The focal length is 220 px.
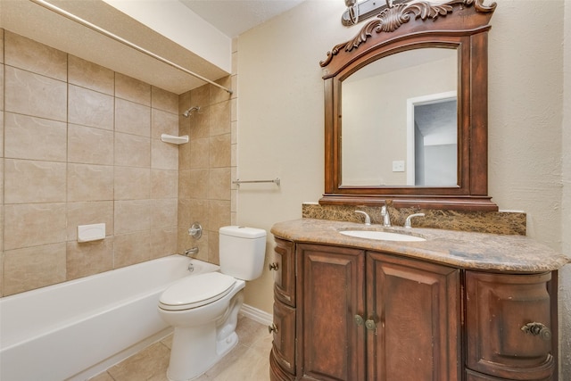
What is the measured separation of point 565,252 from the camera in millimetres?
899

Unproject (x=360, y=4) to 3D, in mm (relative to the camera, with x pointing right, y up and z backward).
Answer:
(452, 1118, -1339)

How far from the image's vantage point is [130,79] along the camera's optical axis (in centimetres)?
202

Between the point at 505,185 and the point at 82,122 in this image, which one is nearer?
the point at 505,185

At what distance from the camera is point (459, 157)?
3.53ft

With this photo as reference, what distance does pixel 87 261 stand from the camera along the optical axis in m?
1.77

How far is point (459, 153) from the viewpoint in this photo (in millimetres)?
1079

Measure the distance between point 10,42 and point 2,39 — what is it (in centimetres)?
3

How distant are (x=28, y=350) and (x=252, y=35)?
2.37 metres

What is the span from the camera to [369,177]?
52.6 inches

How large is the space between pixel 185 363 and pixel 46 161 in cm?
167

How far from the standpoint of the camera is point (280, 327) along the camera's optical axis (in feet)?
3.40

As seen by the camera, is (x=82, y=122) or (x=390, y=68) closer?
(x=390, y=68)

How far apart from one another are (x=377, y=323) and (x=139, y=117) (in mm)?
2424

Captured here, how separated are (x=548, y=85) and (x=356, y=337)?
4.27 ft

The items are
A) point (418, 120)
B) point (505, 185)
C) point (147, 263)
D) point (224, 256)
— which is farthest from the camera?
point (147, 263)

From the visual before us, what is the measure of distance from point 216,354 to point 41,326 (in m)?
1.17

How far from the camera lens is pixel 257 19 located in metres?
1.71

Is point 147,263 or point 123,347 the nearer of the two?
point 123,347

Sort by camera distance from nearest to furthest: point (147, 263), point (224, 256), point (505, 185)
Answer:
point (505, 185), point (224, 256), point (147, 263)

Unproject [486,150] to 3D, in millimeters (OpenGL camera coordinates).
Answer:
(923, 184, -1024)

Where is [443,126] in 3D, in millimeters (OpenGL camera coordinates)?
(799, 324, -1127)

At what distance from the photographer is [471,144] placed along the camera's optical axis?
1.05m
